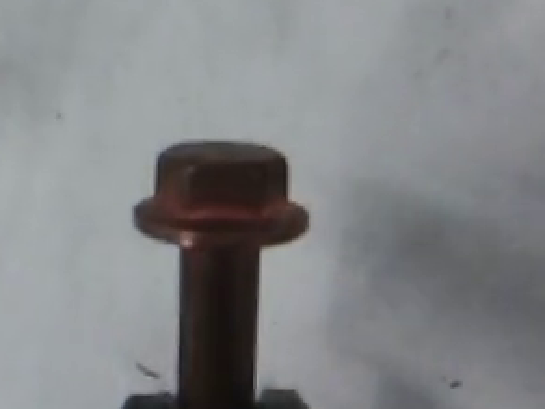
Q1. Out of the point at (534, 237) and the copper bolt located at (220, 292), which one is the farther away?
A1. Checking the point at (534, 237) against the copper bolt located at (220, 292), the farther from the camera turns out to be the point at (534, 237).

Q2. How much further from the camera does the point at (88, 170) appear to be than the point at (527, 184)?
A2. The distance from the camera to the point at (88, 170) exceeds that to the point at (527, 184) by 0.029 m.

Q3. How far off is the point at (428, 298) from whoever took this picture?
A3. The distance from the camera to the point at (428, 298) comes out to 0.139 m.

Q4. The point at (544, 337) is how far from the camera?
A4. The range from the camera to the point at (544, 337) is 0.133 m.

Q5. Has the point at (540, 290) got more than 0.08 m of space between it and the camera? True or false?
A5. True

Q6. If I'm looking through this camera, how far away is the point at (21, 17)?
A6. The distance from the camera to the point at (21, 17) is 0.161 m.

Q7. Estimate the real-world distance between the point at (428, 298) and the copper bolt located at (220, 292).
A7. The 3D distance between the point at (428, 298) and the copper bolt located at (220, 292) comes to 0.050 m.

